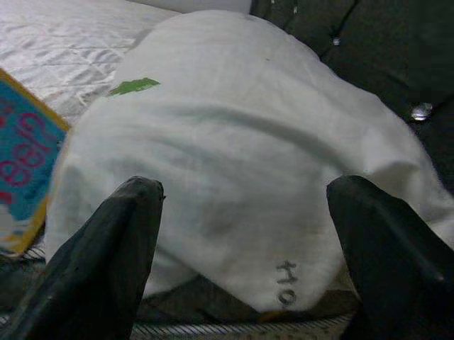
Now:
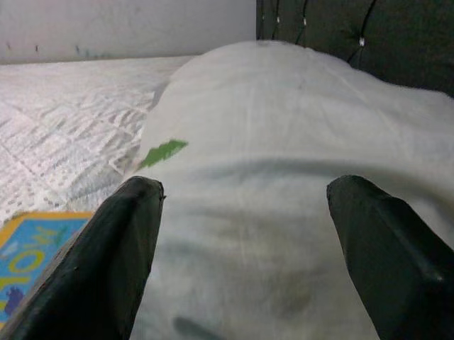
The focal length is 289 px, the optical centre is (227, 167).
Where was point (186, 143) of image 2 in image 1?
[158, 83]
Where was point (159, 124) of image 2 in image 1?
[136, 63]
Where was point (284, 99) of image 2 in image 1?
[251, 67]
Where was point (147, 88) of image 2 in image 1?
[128, 33]
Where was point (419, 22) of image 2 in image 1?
[380, 34]
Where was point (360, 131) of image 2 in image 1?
[302, 105]
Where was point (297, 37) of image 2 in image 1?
[285, 22]
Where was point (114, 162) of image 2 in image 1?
[82, 95]
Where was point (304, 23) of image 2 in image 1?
[294, 11]
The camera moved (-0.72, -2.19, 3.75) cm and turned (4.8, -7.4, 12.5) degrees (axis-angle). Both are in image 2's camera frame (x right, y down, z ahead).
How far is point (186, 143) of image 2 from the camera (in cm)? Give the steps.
Same point in image 1: (158, 83)
Lens distortion: small
Without the rotation = (158, 83) rotated by (-4.8, 7.4, -12.5) degrees = (184, 122)
Disparity in y = 122 - 143 = -21 px
Pixels from centre = 122 - 167 = -45 px
Depth = (focal length × move down - pixels from centre × move ahead) / disparity = (289 × (-2.19) - (-45) × 3.75) / (-21) = (-632.91 - (-168.75)) / (-21) = -464.16 / (-21) = 22.1 cm
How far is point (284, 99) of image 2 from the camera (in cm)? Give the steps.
Same point in image 1: (251, 67)
Lens distortion: small
Without the rotation = (251, 67) rotated by (-4.8, 7.4, -12.5) degrees = (268, 85)
Disparity in x = 268 - 284 = -16 px
Pixels from centre = 268 - 227 = 41 px
Depth = (focal length × move right - pixels from centre × move ahead) / disparity = (289 × (-0.72) - 41 × 3.75) / (-16) = (-208.08 - 153.75) / (-16) = -361.83 / (-16) = 22.6 cm
